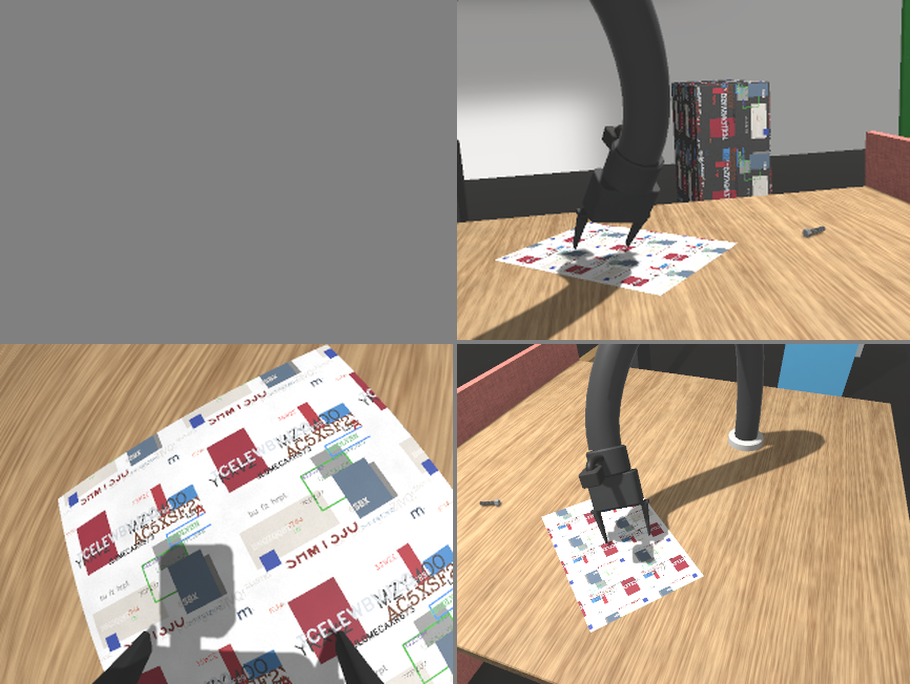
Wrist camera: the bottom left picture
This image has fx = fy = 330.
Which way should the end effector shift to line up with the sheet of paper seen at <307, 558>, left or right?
right
